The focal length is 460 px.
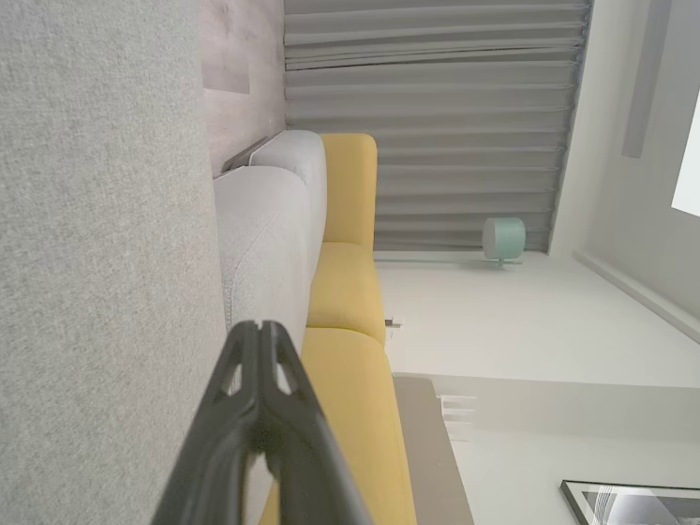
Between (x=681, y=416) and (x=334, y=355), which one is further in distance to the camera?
(x=681, y=416)

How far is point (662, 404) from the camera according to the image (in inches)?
85.57

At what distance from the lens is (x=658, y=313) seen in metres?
2.911

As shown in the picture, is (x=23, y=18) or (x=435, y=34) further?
(x=435, y=34)

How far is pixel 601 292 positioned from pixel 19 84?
3494 millimetres

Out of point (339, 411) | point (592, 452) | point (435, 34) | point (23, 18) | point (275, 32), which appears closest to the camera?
point (23, 18)

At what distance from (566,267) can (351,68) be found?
212.7 centimetres

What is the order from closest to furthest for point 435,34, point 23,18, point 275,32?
point 23,18
point 275,32
point 435,34

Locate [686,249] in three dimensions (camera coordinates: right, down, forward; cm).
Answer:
(184.8, -6.0, 292.0)

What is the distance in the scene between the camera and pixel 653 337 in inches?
103.25

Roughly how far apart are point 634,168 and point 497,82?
1058mm

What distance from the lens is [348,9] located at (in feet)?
10.939

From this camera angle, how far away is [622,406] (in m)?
2.170

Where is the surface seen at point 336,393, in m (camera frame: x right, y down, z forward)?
(-0.039, 0.402, 1.405)

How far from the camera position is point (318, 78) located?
3460 mm

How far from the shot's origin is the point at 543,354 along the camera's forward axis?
2.361m

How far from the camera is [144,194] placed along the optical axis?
223 millimetres

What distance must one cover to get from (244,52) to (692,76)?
2.514m

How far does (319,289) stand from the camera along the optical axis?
2.132 m

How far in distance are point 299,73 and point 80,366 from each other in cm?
358.2

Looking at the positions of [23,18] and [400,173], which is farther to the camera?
[400,173]

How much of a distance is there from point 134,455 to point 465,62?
3711 millimetres

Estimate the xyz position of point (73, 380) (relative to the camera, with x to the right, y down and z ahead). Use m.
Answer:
(-0.105, 0.045, 0.157)
